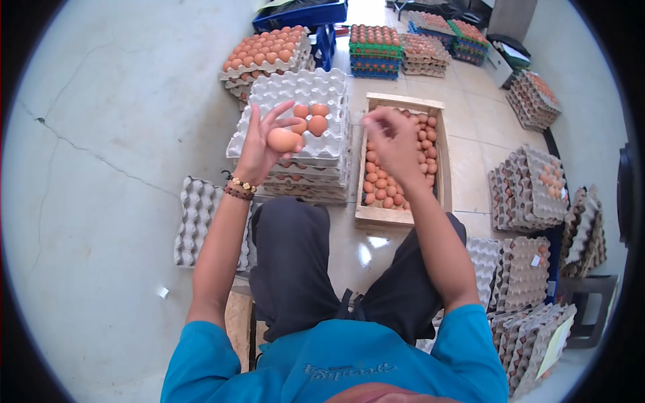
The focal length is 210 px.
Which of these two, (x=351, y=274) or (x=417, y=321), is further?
(x=351, y=274)

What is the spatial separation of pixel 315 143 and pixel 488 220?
0.887m

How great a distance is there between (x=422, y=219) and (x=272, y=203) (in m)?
0.265

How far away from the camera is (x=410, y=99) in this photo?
0.752m

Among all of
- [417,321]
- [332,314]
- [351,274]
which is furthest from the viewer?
[351,274]

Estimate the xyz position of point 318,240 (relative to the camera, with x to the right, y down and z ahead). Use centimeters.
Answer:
(0.1, 9.2, 41.6)

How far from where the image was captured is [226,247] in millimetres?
307

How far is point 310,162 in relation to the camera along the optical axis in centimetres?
50.8

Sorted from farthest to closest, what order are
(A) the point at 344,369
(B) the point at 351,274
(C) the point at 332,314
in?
(B) the point at 351,274 → (C) the point at 332,314 → (A) the point at 344,369

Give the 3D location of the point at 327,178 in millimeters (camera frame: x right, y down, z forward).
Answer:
(25, -46, 575)

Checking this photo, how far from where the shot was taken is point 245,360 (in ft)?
1.748

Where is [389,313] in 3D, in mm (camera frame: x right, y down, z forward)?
(155, 255, 375)

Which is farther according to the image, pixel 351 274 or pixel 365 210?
pixel 351 274

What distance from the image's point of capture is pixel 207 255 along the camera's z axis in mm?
296

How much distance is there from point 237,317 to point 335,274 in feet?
1.339

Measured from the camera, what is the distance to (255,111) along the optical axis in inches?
11.37

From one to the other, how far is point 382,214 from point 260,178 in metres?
0.414

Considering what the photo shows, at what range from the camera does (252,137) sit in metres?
0.287

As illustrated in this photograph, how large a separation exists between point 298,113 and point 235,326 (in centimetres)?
71.8

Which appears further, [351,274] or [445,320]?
[351,274]

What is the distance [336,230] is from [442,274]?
55.8cm

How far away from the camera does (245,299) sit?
606 millimetres

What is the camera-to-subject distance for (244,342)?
56.2cm
